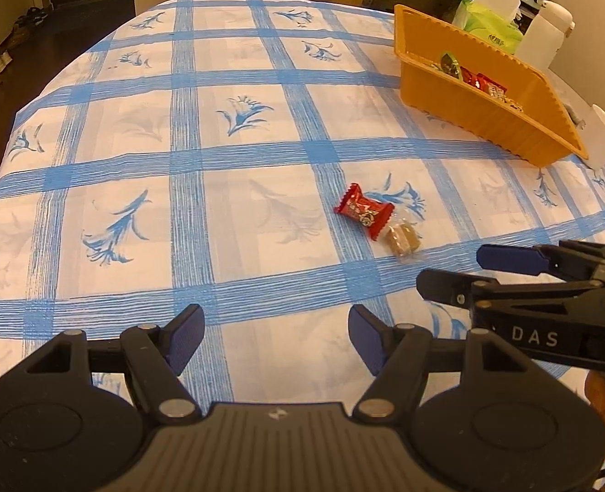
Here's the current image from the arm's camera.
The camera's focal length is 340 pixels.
Question: What is the direct line distance between the surface at [415, 381] and the surface at [195, 73]?
[1] 35.4cm
[2] 9.7cm
[3] 23.0cm
[4] 14.9cm
Answer: [1]

Question: What is the direct line distance between the surface at [336, 48] and the surface at [81, 248]?
[1] 147.6cm
[2] 59.8cm
[3] 94.0cm
[4] 38.1cm
Answer: [4]

Question: What is the direct line distance between the surface at [192, 386] and the surface at [90, 236]?
[1] 25.0cm
[2] 12.8cm
Answer: [2]

